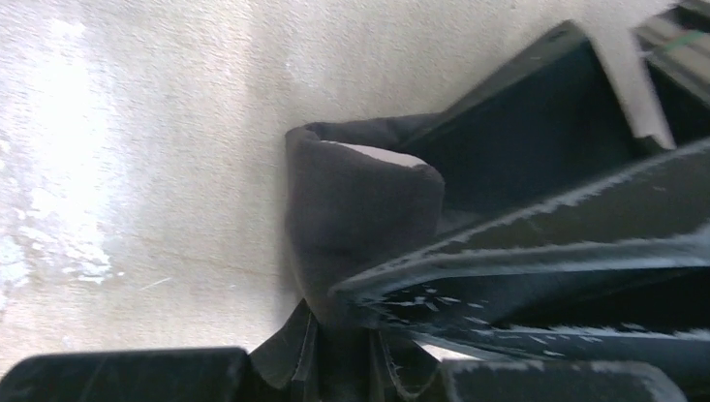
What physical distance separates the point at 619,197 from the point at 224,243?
120 millimetres

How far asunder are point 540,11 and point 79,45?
5.87 inches

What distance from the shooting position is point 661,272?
0.077 m

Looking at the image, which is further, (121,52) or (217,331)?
(217,331)

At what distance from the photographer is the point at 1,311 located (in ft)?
0.441

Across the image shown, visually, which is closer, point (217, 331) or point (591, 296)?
point (591, 296)

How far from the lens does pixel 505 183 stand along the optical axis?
138 mm

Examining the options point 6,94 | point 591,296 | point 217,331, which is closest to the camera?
point 591,296

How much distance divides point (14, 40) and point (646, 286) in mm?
162

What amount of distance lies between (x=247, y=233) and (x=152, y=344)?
5.5 cm

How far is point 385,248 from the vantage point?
11.2 centimetres

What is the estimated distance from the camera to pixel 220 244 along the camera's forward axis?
147mm

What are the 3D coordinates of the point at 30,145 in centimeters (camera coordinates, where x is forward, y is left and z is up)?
(12.1, 9.5, 1.6)

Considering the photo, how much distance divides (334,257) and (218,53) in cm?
7.1

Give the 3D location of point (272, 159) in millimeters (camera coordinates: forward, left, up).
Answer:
(142, 28, 14)

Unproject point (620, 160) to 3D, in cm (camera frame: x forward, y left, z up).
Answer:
(13.1, -8.3, 1.3)

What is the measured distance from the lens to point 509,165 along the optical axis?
0.135 metres

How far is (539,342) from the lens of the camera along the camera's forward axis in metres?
0.088

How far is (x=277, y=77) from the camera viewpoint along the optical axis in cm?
13.3

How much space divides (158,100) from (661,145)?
16.4 cm

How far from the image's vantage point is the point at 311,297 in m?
0.113

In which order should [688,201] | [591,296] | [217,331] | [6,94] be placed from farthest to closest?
[217,331] → [6,94] → [591,296] → [688,201]

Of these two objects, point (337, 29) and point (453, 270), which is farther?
point (337, 29)
